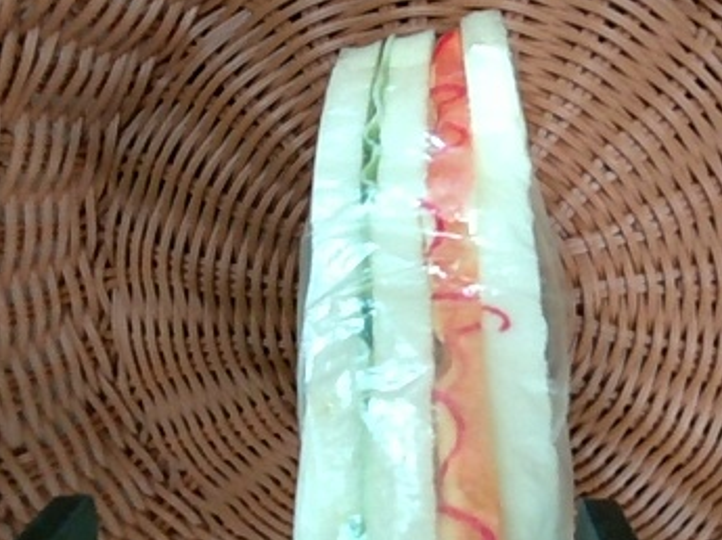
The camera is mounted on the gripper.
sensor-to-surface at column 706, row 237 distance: 228 mm
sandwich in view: True
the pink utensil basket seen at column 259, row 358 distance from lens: No pink utensil basket visible
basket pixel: column 63, row 155
